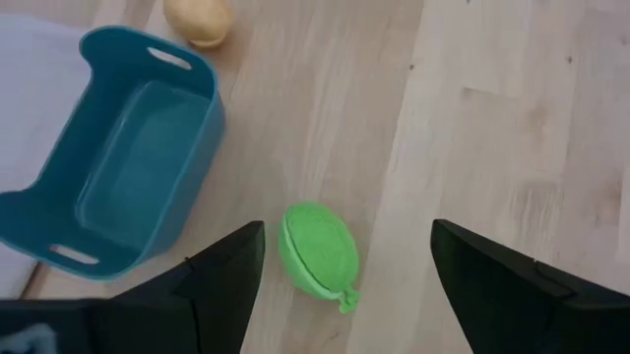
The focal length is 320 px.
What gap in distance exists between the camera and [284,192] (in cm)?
24.6

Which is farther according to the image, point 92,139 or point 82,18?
point 82,18

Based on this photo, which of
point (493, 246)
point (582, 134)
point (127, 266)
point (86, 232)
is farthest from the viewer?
point (582, 134)

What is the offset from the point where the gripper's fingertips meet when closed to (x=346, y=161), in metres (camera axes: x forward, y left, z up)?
(0.142, -0.013, 0.031)

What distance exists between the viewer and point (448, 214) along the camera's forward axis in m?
0.24

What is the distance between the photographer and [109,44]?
0.21 meters

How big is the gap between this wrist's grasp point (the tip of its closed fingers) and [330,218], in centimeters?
10.4

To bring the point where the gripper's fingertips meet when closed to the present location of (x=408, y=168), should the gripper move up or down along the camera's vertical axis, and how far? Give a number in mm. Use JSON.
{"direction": "up", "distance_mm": 26}

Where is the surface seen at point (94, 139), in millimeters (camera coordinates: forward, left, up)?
(237, 166, 29)

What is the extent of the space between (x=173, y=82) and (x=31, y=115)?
0.348 feet

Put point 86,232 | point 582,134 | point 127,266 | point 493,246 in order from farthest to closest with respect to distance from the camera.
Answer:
point 582,134 → point 86,232 → point 127,266 → point 493,246

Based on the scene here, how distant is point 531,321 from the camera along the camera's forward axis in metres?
0.06

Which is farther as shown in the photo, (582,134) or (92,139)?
(582,134)

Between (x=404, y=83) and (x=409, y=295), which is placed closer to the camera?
(x=409, y=295)

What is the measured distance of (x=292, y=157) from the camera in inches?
9.88

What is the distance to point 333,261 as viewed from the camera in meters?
0.20

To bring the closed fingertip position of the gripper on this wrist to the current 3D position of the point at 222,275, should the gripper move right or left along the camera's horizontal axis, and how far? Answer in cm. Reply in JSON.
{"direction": "left", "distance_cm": 3.1}

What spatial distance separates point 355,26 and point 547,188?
0.677 ft

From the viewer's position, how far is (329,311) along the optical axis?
231 millimetres

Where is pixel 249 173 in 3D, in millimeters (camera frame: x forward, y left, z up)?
(248, 52, 3)

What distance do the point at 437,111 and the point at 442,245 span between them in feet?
0.62

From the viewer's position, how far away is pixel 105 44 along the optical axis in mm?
214

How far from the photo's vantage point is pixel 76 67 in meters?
0.24

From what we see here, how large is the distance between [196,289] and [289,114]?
0.689ft

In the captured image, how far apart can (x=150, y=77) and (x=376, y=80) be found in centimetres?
18.3

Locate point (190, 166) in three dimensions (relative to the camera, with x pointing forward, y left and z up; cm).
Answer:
(19.7, 7.8, 0.7)

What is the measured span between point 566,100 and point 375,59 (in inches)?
6.44
